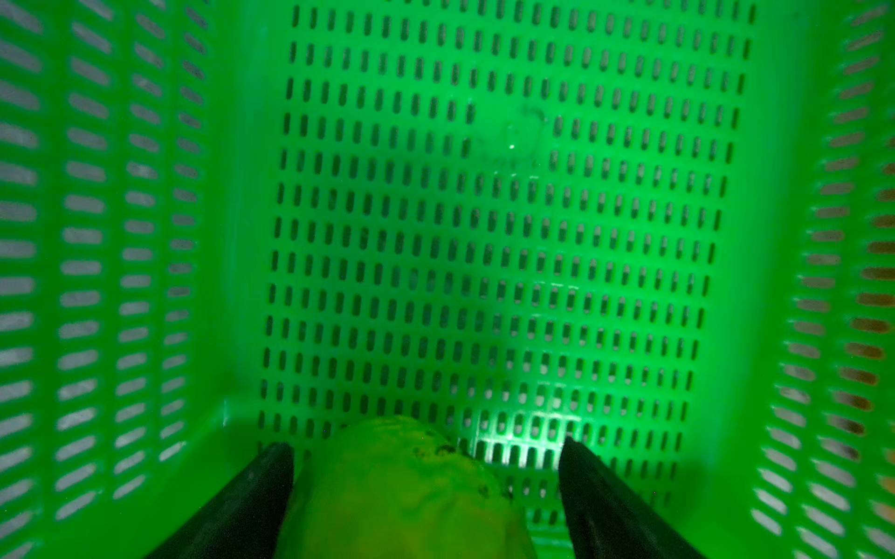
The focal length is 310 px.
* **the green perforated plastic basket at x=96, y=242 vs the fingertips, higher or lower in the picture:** higher
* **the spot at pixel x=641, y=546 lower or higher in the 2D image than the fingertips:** lower
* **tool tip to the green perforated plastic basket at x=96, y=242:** 10.8 centimeters
